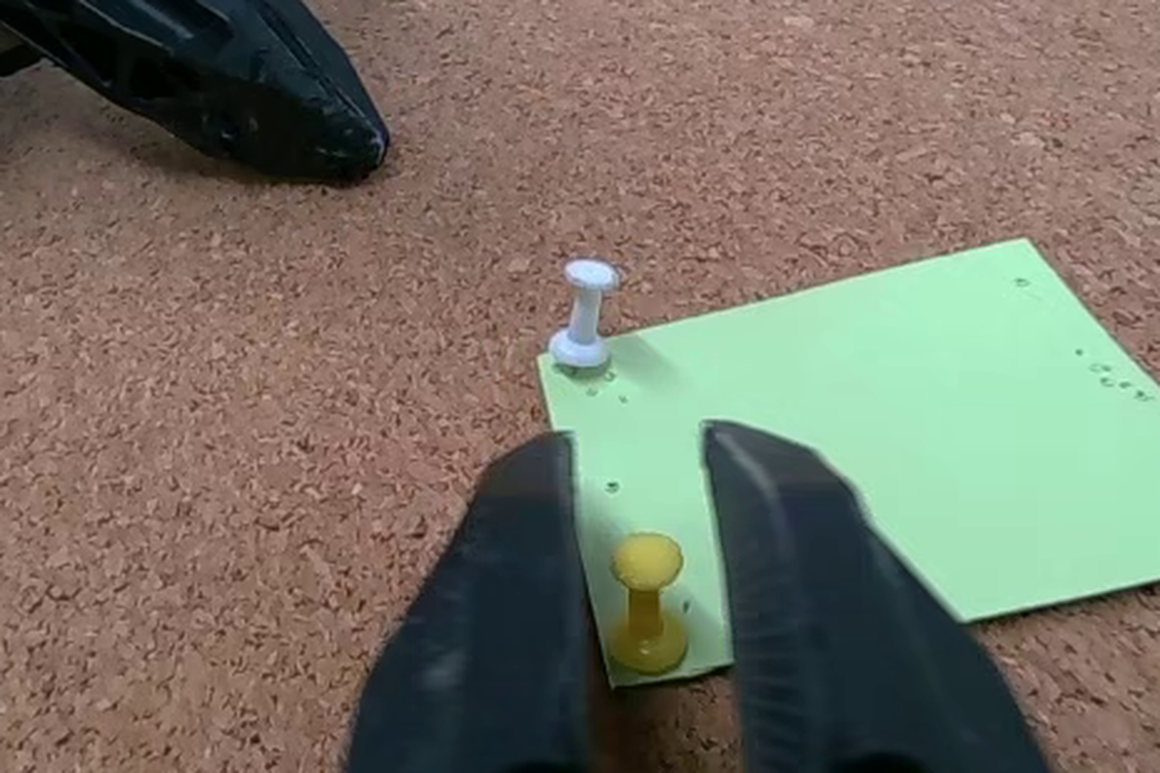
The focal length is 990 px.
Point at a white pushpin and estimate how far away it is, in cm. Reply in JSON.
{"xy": [577, 345], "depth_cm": 12.6}
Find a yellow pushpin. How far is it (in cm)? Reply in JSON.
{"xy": [649, 637], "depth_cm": 9.9}
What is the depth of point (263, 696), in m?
0.101
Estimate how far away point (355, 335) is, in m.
0.139
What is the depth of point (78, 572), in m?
0.114
